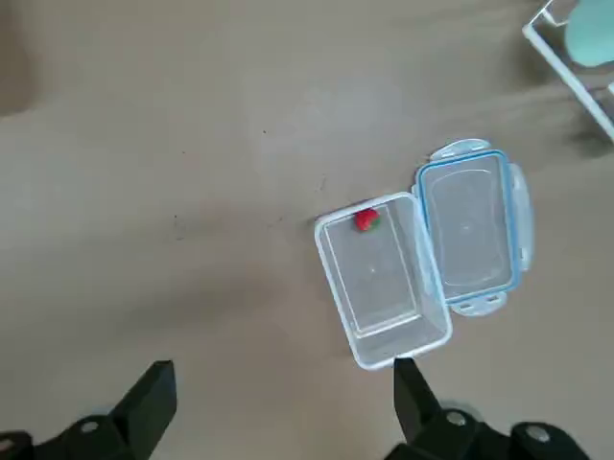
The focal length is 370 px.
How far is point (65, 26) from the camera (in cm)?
42.2
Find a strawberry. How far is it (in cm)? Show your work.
Position in the image: (367, 218)
Edge pixels: (355, 225), (377, 213)
Size in pixels = √((377 - 355)² + (225 - 213)²) = 25 px
Real size ≈ 3.1 cm
Depth = focal length × real size / size in pixels = 370 × 3.1 / 25 = 45.9 cm
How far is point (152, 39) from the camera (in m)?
0.433
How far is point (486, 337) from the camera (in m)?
0.543
